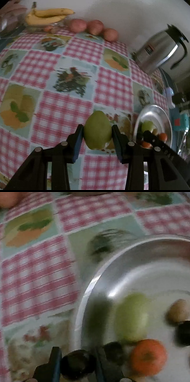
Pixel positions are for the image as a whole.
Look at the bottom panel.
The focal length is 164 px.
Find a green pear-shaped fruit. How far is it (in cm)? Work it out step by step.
Position in the image: (131, 317)
Edge pixels: (130, 343), (131, 293)
Span in the image = sqrt((131 - 130)**2 + (343 - 293)**2) = 50 px
Real span ~ 4.8 cm
Distance from the camera = focal length * real span / span in the image = 164 * 4.8 / 50 = 15.7 cm
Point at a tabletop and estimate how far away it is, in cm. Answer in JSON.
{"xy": [34, 276], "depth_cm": 23.4}
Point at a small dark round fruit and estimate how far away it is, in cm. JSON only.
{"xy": [77, 364], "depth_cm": 10.6}
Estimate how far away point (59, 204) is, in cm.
28.0
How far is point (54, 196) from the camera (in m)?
0.299
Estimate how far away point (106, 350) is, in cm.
15.4
